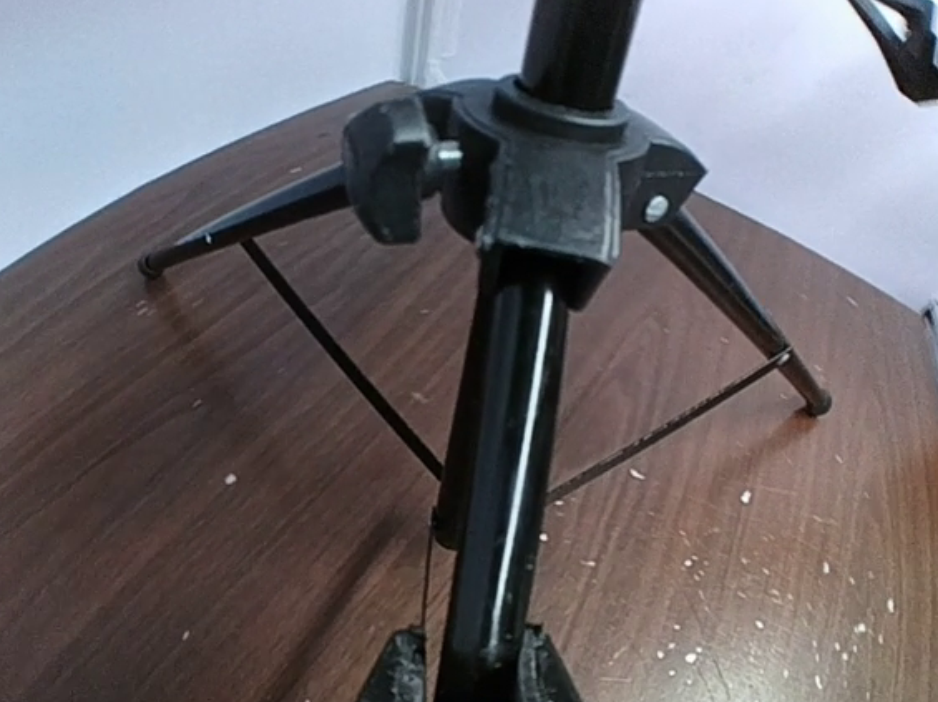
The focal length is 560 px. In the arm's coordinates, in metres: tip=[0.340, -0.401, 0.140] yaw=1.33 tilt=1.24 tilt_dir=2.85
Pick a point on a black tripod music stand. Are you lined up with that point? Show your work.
Black tripod music stand: pixel (540, 165)
Where the gripper would land if lowered vertically: (467, 653)
Offset right in the image ≈ 0.005 m
Offset up in the image ≈ 0.064 m
Image right, in the arm's axes = (cos(yaw), sin(yaw)) = (cos(1.33), sin(1.33)) = (0.238, 0.971)
Image up, in the arm's axes = (-sin(yaw), cos(yaw)) = (-0.971, 0.238)
Move = offset right × image right + offset up × image up = 0.005 × (0.238, 0.971) + 0.064 × (-0.971, 0.238) = (-0.061, 0.020) m
Target = tip + move = (0.340, -0.401) + (-0.061, 0.020) = (0.279, -0.381) m
Distance to move = √((-0.061)² + 0.020²) = 0.064 m
Lined up (within 0.02 m)? 0.064 ≥ 0.02, so no
